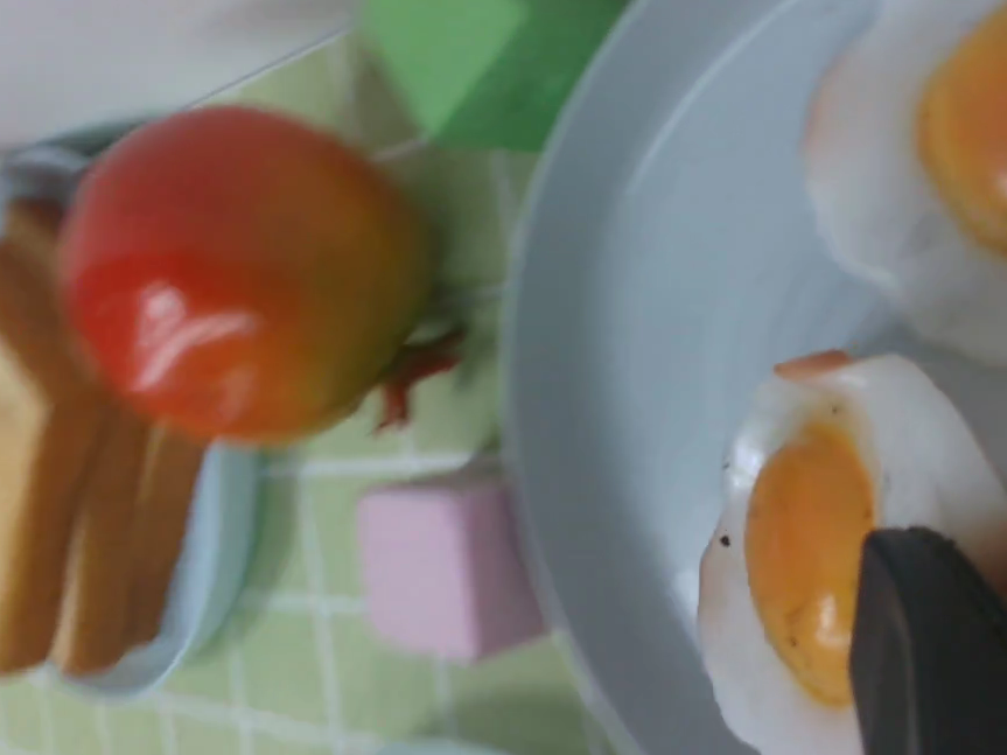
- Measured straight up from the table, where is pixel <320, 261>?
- around 50 millimetres
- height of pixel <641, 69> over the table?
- around 17 millimetres
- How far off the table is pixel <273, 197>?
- around 56 millimetres
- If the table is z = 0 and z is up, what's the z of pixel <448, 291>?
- around 0 millimetres
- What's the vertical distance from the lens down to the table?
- around 186 millimetres
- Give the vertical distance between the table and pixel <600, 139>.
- around 16 millimetres
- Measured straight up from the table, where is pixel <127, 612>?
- around 27 millimetres
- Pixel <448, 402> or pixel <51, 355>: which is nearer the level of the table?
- pixel <448, 402>
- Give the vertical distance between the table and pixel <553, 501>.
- around 16 millimetres
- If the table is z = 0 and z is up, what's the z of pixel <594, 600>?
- around 15 millimetres
